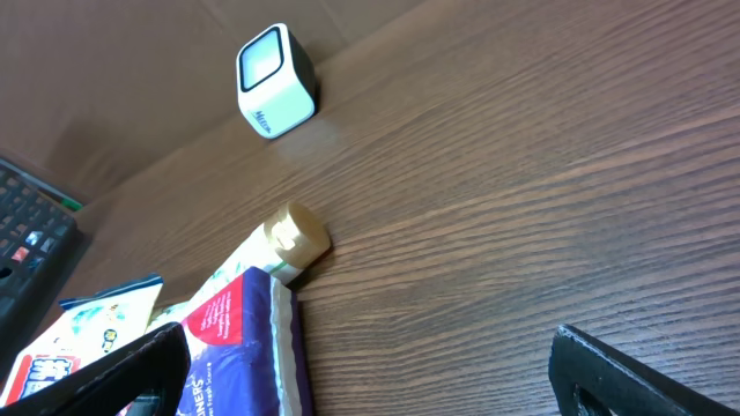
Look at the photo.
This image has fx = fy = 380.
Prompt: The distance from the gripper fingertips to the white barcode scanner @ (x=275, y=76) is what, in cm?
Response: 41.9cm

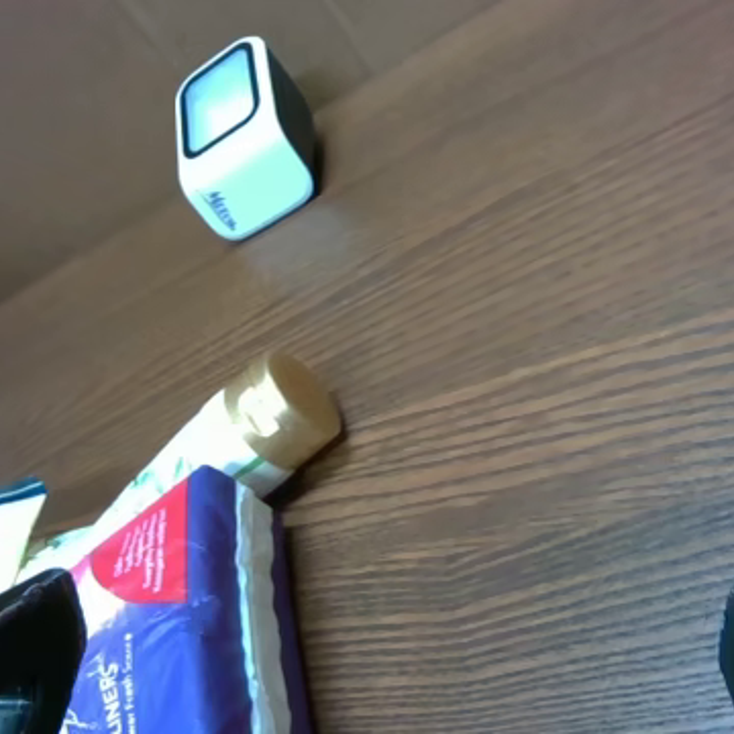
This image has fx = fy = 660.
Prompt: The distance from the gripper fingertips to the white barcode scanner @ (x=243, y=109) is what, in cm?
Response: 44.0cm

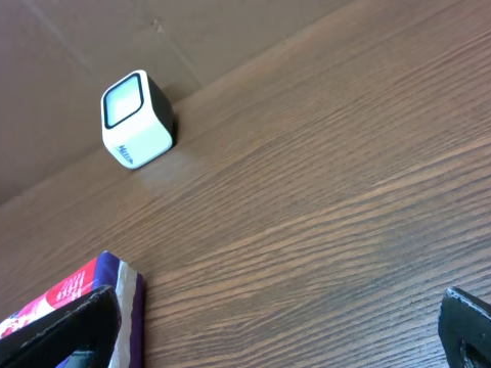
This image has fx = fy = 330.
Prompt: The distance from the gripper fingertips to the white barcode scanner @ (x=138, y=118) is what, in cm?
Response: 42.7cm

